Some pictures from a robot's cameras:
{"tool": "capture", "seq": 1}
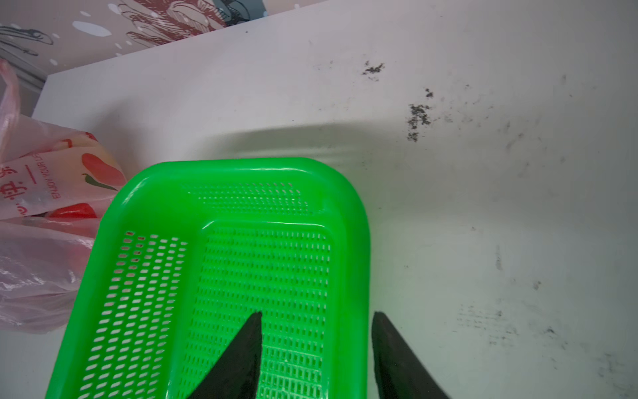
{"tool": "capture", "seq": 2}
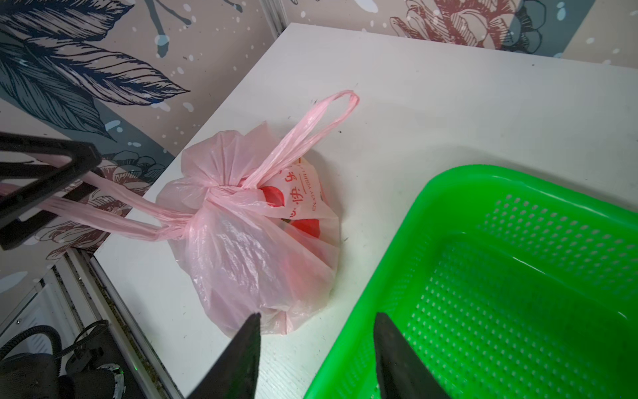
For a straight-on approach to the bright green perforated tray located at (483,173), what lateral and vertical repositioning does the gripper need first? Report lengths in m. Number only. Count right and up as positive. +0.17, +0.01
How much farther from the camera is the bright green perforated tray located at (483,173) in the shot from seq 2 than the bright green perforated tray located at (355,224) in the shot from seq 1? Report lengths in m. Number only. 0.06
